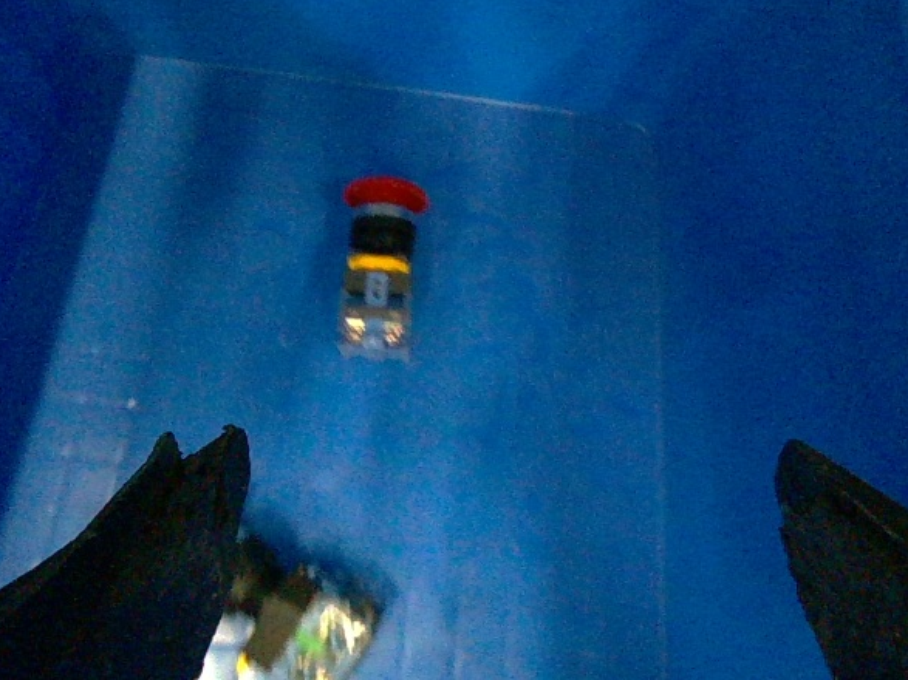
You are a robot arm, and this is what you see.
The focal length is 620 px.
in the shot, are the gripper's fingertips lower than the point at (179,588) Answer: no
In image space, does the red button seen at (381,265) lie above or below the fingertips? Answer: above
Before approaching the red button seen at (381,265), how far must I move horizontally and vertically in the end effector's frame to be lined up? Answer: 0.046 metres left / 0.053 metres down
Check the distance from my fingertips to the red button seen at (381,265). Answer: ~0.196 metres
